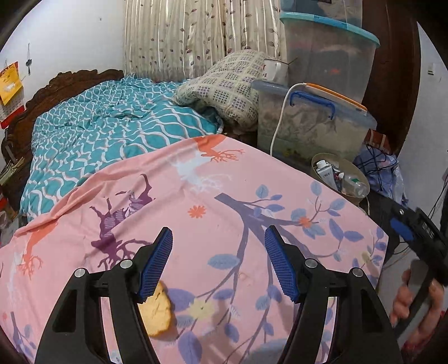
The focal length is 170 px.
depth of the pink flowered sheet at pixel [196, 201] 33.3 cm
depth of the yellowish scrap at pixel [158, 312] 16.4 cm
depth of the spot at [191, 71] 128.9 cm
depth of the teal quilt at pixel [106, 131] 70.7 cm
depth of the spot at [265, 42] 84.5 cm
depth of the spot at [179, 170] 41.9 cm
